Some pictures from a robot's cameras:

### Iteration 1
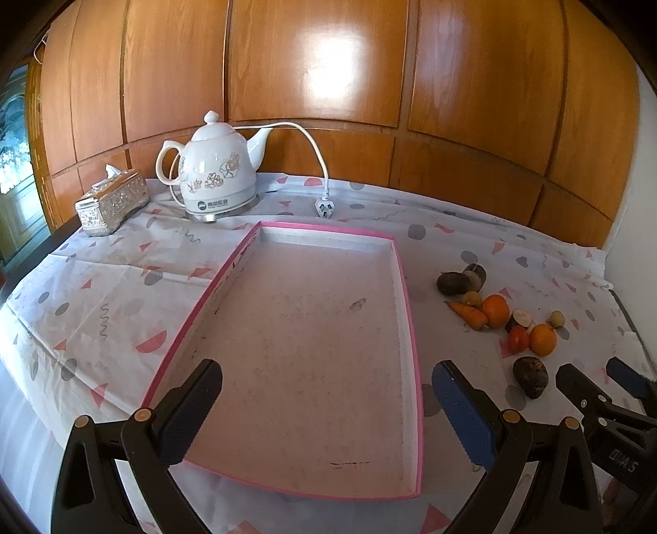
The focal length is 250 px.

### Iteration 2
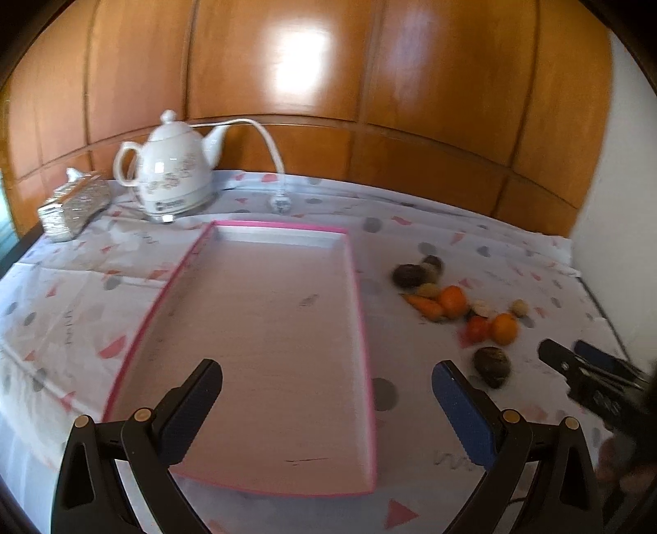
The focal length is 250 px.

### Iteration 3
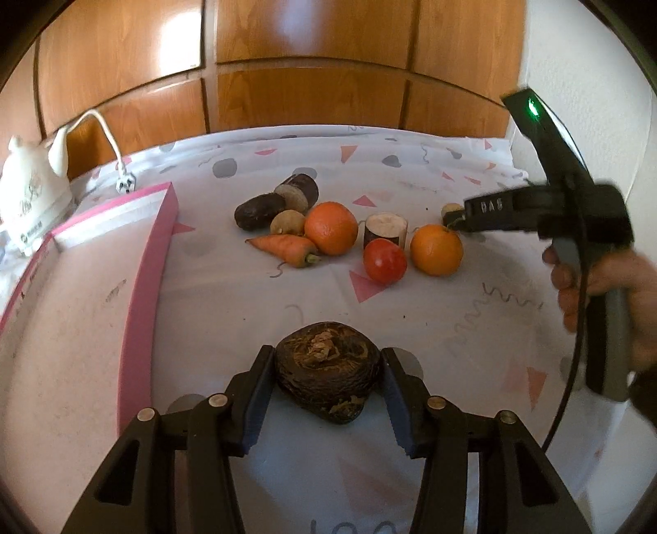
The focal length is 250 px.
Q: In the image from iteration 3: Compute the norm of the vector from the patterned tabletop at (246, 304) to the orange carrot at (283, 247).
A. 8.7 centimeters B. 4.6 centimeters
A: B. 4.6 centimeters
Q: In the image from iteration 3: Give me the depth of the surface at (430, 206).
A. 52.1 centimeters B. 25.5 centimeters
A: B. 25.5 centimeters
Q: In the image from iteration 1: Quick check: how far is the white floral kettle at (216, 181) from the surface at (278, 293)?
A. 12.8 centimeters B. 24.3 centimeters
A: B. 24.3 centimeters
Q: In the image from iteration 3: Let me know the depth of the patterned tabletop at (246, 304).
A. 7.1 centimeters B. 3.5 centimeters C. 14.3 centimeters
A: C. 14.3 centimeters
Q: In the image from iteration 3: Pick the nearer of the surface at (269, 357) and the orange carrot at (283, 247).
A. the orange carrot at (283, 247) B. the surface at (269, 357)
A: B. the surface at (269, 357)
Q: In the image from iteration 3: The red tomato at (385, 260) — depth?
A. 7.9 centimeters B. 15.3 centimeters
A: B. 15.3 centimeters
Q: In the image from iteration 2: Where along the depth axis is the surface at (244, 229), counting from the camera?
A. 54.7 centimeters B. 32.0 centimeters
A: B. 32.0 centimeters
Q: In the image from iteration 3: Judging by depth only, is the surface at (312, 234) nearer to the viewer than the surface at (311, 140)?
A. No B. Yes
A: B. Yes
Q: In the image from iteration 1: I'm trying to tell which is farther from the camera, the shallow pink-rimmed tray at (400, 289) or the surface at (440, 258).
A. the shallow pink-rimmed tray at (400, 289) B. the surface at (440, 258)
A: B. the surface at (440, 258)
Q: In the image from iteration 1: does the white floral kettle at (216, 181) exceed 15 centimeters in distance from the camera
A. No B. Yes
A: B. Yes
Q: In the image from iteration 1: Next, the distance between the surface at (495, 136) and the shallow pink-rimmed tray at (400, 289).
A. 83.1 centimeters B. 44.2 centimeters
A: B. 44.2 centimeters
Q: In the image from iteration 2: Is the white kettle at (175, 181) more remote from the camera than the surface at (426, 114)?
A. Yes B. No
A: B. No
